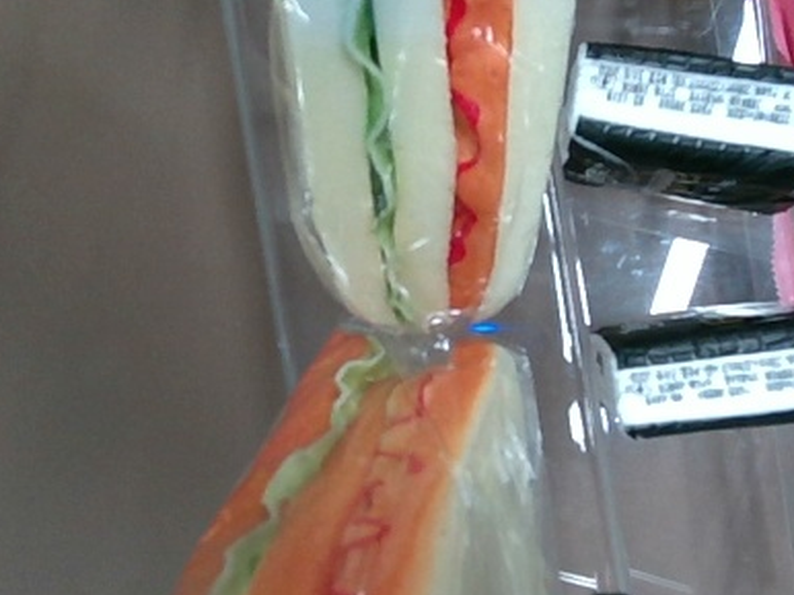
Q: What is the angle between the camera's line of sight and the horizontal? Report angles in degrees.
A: 84
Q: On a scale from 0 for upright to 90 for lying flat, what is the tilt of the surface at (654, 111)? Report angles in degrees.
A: 88
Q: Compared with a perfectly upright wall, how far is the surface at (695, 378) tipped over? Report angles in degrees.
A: 88
